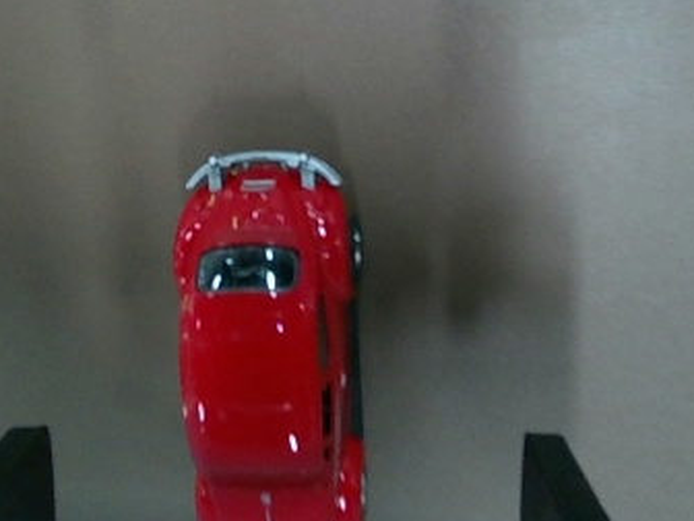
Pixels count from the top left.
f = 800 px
**Question:** What three-part shift, in the hand's frame, reaches the toy at (267, 247)?
Options: left: 0.8 centimetres, up: 3.7 centimetres and forward: 2.7 centimetres | left: 0.8 centimetres, down: 3.7 centimetres and forward: 2.7 centimetres
**Answer:** left: 0.8 centimetres, up: 3.7 centimetres and forward: 2.7 centimetres

